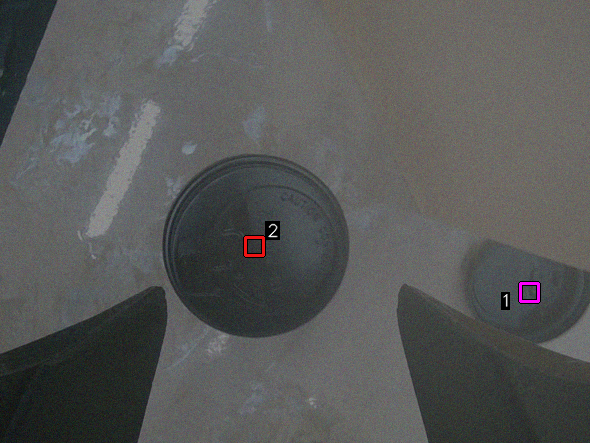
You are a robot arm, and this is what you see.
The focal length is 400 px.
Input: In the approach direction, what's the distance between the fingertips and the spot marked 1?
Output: 8.7 centimeters
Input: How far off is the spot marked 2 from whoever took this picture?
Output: 18.5 centimeters
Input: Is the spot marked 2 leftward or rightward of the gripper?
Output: left
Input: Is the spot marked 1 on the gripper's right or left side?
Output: right
